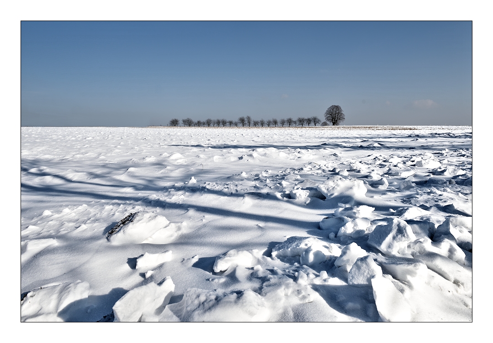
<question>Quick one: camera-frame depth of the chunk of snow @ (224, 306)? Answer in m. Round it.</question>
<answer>about 1.3 metres</answer>
